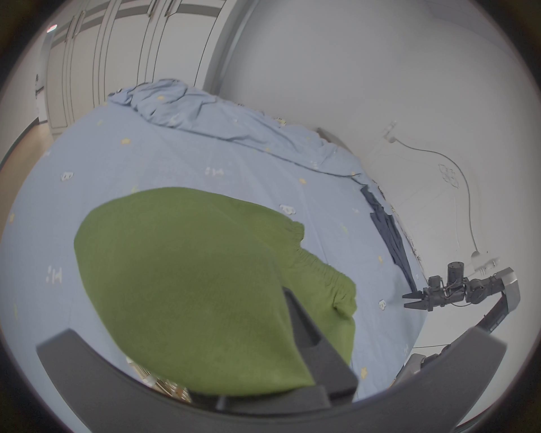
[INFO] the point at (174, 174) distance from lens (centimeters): 30.3
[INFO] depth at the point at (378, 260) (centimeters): 48.9
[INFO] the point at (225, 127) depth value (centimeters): 47.5
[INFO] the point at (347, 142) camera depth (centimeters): 148.0
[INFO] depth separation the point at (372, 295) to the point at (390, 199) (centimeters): 68.0
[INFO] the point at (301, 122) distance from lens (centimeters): 143.1
